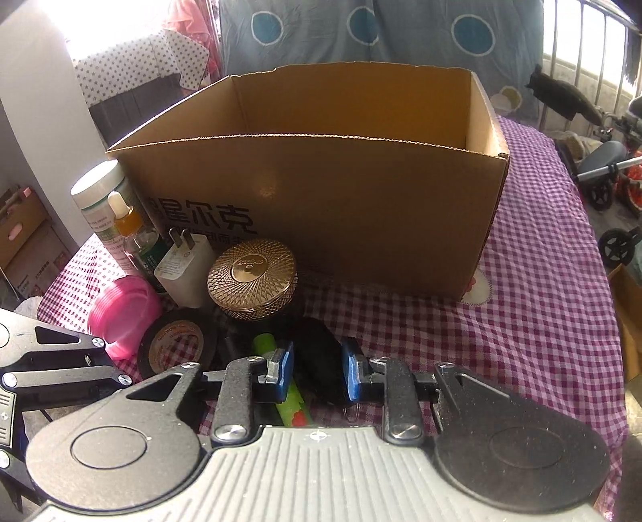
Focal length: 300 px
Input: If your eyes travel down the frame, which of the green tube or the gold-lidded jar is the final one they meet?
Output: the green tube
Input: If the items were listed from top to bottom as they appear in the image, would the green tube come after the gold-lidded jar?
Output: yes
